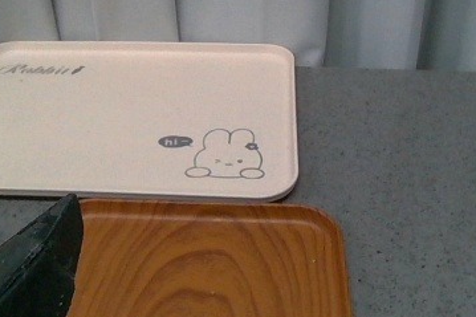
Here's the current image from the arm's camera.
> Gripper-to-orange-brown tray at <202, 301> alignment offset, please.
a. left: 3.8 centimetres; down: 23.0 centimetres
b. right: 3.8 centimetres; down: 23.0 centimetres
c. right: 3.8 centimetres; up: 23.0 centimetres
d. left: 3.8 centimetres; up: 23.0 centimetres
a.
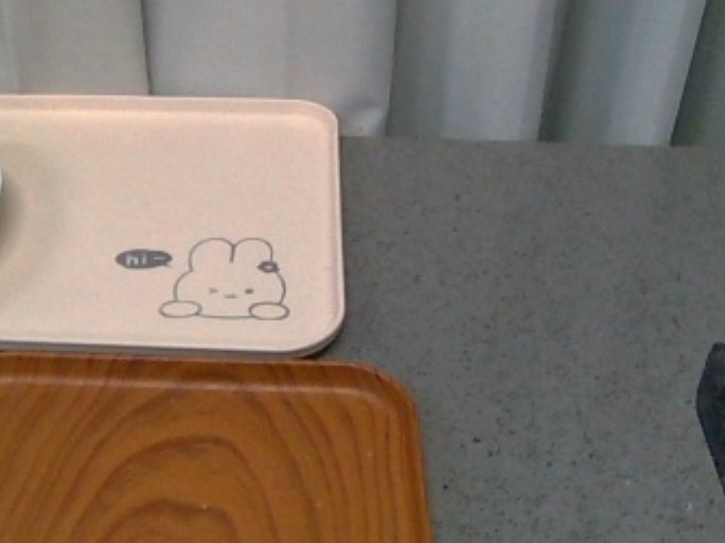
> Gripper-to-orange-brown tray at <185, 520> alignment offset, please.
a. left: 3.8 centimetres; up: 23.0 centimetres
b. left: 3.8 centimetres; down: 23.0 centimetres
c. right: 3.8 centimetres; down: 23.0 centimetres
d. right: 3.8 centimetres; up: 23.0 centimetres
b.
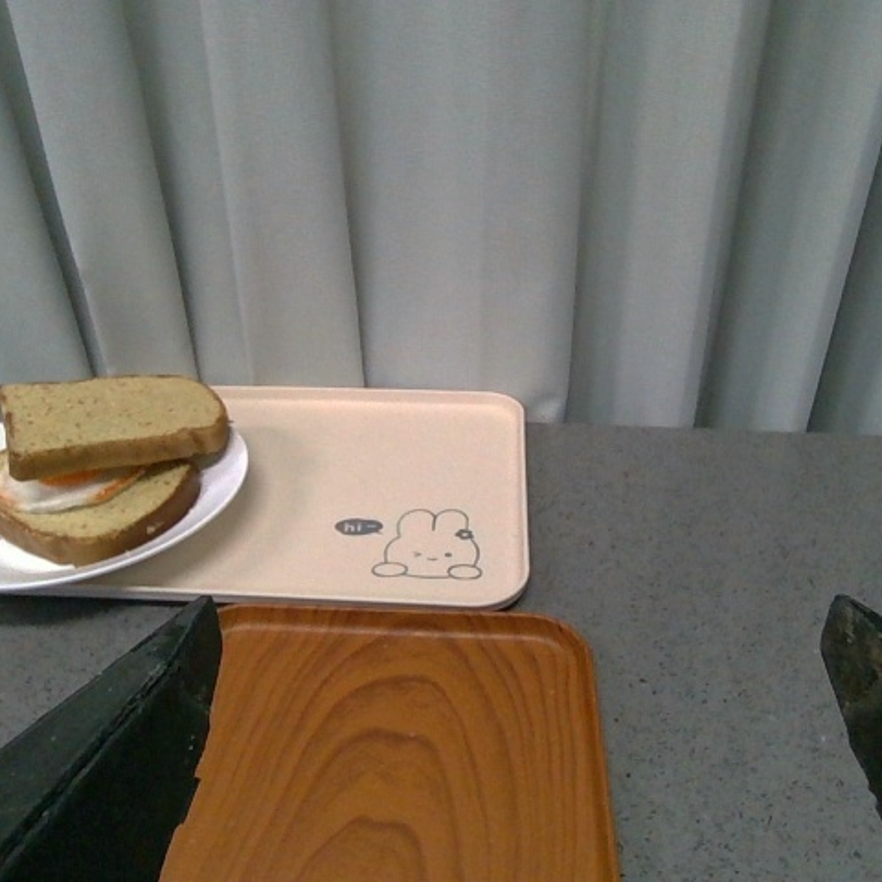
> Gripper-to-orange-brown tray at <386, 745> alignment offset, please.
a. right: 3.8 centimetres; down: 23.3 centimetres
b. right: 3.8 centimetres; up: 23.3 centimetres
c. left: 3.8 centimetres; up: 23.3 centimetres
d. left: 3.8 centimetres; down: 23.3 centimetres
d.
